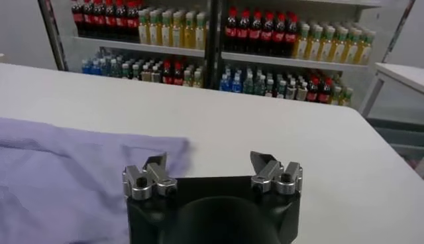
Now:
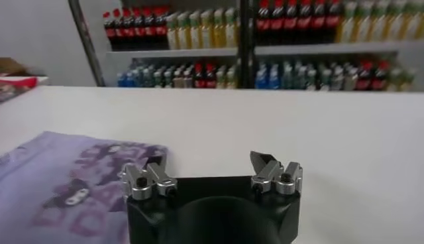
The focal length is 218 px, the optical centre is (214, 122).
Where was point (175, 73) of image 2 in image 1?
[143, 67]
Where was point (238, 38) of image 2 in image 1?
[207, 41]
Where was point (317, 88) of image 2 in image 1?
[273, 95]
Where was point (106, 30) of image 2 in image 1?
[74, 14]
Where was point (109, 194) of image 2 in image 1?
[65, 164]
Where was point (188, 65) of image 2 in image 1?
[157, 60]
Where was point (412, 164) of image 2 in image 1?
[311, 155]
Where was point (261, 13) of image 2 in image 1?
[230, 21]
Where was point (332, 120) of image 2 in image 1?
[266, 120]
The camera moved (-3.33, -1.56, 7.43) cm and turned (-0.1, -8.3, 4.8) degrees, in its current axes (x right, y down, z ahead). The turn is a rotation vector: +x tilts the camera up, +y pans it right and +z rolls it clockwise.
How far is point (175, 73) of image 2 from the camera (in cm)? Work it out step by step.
Same point in image 1: (143, 67)
Lens distortion: small
Without the rotation = (143, 67) rotated by (0.1, 8.3, -4.8) degrees = (172, 73)
Shift in x = 172 - 175 = -3 px, too small to triangulate
Depth: about 144.4 cm
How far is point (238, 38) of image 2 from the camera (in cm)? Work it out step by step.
Same point in image 1: (207, 41)
Lens distortion: small
Without the rotation = (207, 41) rotated by (0.1, 8.3, -4.8) degrees = (232, 40)
Shift in x = 232 - 238 = -6 px, too small to triangulate
Depth: about 118.5 cm
